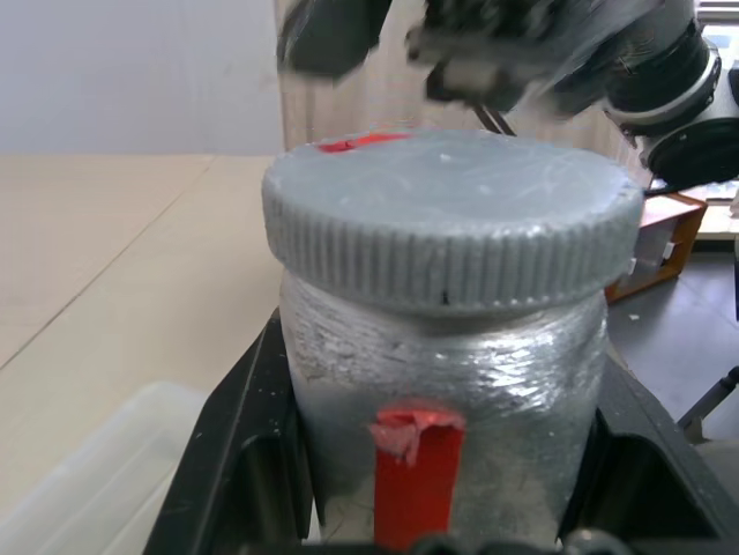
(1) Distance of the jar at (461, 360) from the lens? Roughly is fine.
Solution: Somewhere near 0.05 metres.
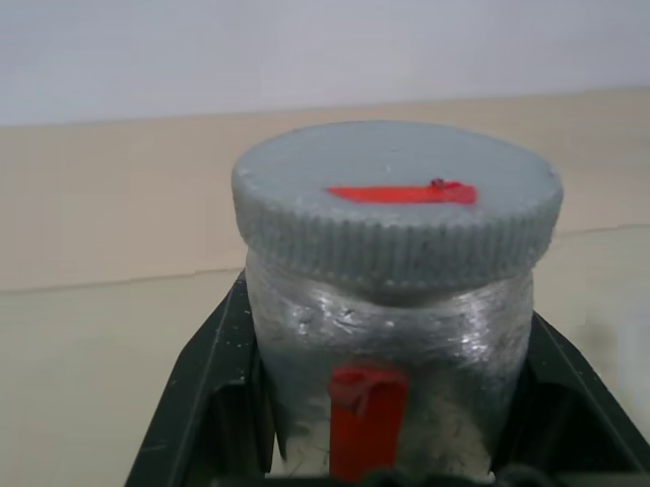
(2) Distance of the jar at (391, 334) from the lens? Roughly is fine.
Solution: Somewhere near 0.05 metres.
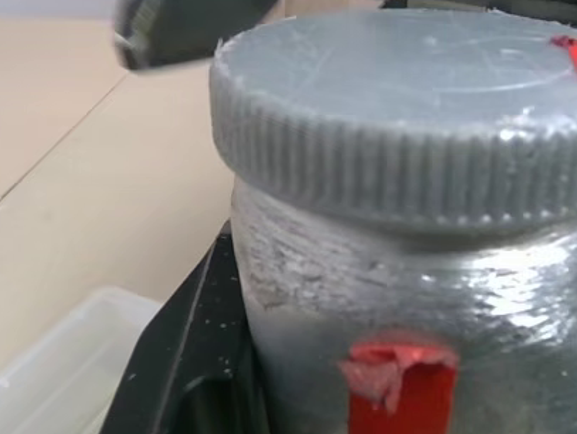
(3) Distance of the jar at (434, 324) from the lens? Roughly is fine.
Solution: Somewhere near 0.05 metres.
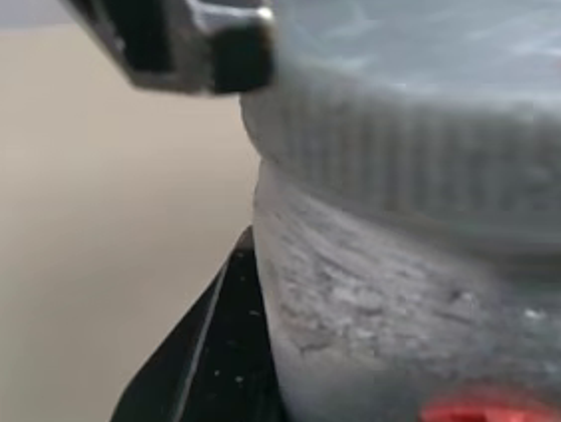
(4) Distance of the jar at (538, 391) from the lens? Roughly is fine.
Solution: Somewhere near 0.05 metres.
